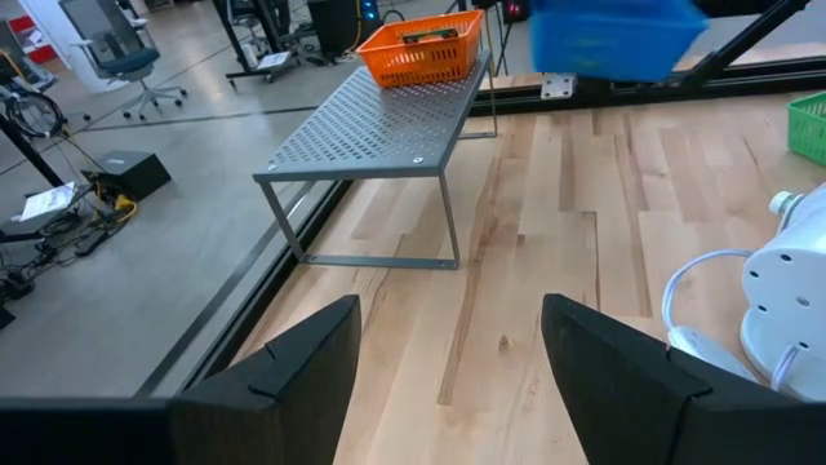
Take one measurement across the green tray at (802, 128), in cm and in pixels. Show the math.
Physical span ≈ 7.0 cm
Edges: (806, 97), (806, 156)
Span in pixels = 156 − 97 = 59 px
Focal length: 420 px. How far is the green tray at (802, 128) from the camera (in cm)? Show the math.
Depth = focal length × physical span ÷ span in pixels = 420 × 7.0 ÷ 59 = 49.8 cm
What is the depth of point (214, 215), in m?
2.446
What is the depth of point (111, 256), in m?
2.345
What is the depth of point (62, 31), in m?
3.633
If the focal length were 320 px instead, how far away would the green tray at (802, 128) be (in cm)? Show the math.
Depth = focal length × physical span ÷ span in pixels = 320 × 7.0 ÷ 59 = 38.0 cm
